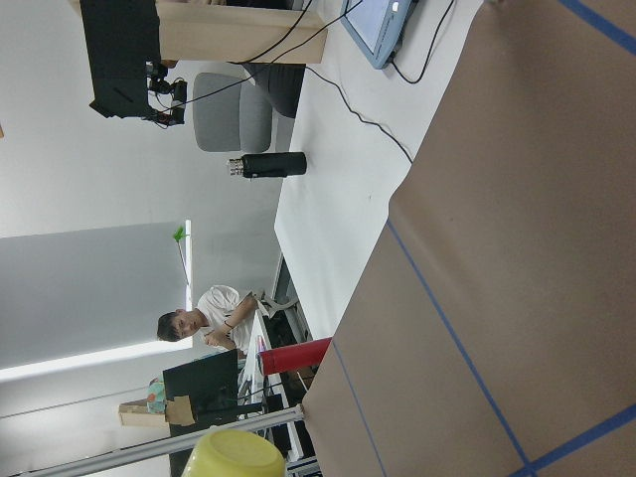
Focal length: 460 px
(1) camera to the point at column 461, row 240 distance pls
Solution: The camera is 58.9cm from the point at column 461, row 240.
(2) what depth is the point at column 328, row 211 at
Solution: About 124.2cm.
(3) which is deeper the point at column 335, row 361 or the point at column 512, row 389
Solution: The point at column 335, row 361 is farther.
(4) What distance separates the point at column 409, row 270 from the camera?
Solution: It's roughly 71.0cm from the lens.
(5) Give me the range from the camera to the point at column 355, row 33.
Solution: It's 93.6cm away.
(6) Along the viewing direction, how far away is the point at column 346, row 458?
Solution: Looks like 105.3cm.
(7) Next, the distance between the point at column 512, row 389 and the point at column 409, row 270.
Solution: Estimated: 23.1cm.
